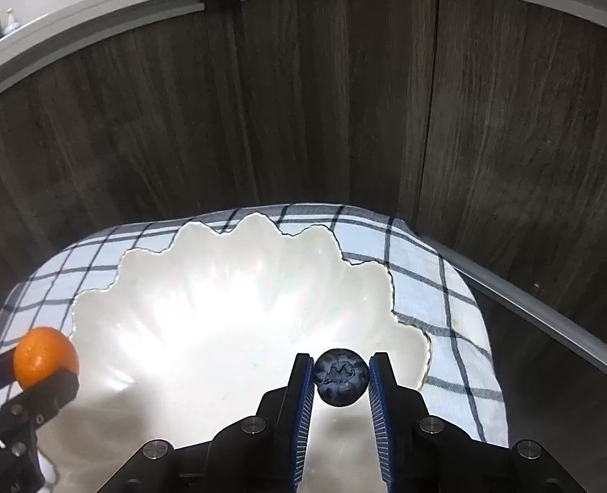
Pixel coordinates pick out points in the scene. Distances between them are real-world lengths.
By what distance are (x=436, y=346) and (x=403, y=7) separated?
1.086ft

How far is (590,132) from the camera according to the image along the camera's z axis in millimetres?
188

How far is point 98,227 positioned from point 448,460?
1.947ft

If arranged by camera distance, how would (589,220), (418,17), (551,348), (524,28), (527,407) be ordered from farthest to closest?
(527,407) > (551,348) > (418,17) > (589,220) > (524,28)

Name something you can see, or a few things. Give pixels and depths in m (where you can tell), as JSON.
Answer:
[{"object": "blueberry", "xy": [341, 376], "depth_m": 0.105}, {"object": "mandarin", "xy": [46, 357]}]

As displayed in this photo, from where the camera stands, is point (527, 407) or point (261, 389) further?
point (527, 407)

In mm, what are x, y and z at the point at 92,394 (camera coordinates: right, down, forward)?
(-180, 116, 212)

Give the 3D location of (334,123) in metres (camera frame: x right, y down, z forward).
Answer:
(0.040, -0.171, 0.432)

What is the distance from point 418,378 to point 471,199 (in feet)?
0.792

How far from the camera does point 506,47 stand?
0.690ft

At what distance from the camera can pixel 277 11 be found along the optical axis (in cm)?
38.9

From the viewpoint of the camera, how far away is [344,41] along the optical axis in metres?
0.343

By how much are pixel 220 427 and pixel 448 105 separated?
1.168 feet

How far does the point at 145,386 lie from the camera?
0.238 metres

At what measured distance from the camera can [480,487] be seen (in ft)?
0.144

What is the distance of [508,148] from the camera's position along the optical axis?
0.866 ft

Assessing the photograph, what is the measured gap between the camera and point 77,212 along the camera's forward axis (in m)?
0.454

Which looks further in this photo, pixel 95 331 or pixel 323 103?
pixel 323 103
